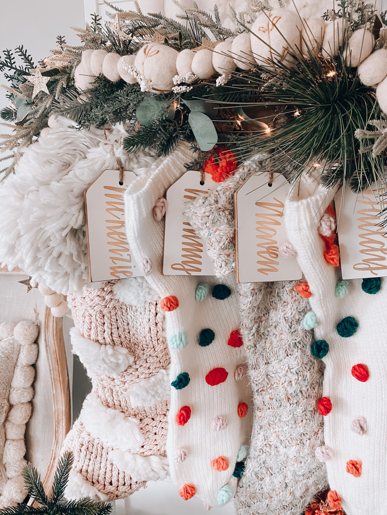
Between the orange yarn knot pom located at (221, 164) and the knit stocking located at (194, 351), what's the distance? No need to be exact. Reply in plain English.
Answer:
Straight line: 10 inches.
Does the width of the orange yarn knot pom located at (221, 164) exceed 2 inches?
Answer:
no
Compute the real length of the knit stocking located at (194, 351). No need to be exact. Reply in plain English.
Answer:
Looks like 19 inches.
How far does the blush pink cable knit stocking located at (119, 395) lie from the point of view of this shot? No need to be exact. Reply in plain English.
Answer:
26 inches, roughly.
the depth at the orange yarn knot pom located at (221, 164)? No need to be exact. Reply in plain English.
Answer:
21 inches, roughly.
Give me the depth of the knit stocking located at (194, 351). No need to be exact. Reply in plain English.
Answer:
The knit stocking located at (194, 351) sits about 24 inches away.
